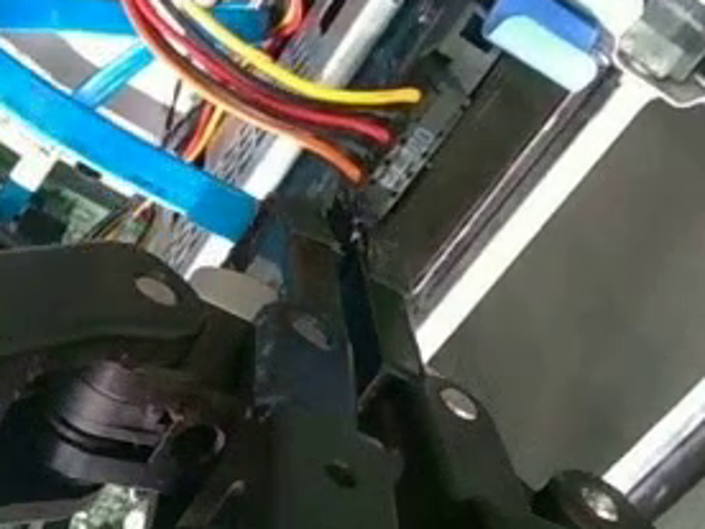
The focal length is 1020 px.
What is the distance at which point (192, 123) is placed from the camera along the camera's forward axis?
246 mm

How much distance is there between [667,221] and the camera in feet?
0.77

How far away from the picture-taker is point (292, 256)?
0.448 ft

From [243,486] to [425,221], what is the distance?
0.292ft

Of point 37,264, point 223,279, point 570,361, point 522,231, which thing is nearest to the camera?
point 37,264

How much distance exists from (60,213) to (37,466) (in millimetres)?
220

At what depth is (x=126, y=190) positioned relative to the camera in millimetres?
321

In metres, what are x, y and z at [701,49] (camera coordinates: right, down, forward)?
(0.052, -0.032, 0.161)

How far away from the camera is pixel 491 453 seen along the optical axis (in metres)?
0.12

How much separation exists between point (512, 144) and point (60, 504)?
9.3cm

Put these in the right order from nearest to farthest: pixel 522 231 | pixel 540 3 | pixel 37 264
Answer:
pixel 37 264 → pixel 540 3 → pixel 522 231

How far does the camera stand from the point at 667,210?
237 millimetres

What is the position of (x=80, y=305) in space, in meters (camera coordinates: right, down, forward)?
(-0.027, 0.004, 0.100)

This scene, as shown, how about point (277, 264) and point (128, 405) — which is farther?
point (277, 264)

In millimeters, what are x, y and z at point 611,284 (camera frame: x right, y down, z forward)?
(60, 5, 245)

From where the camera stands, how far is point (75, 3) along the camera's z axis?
188 millimetres

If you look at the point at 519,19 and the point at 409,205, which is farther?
the point at 409,205

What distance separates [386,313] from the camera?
140 mm

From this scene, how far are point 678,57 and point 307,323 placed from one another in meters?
0.08

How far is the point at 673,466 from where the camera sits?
0.18m

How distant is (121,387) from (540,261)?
0.648 feet

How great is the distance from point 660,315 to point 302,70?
0.09 metres

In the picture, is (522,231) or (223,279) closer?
(223,279)
